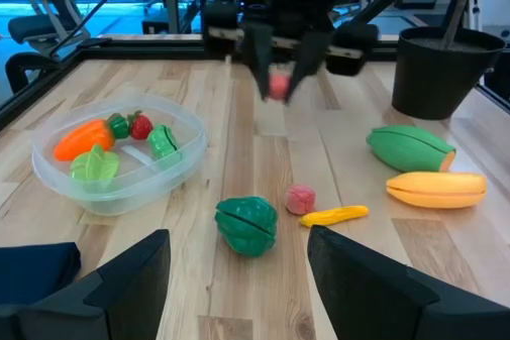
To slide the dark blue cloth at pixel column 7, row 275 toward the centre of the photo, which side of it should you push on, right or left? left
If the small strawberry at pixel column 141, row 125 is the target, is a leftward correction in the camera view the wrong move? no
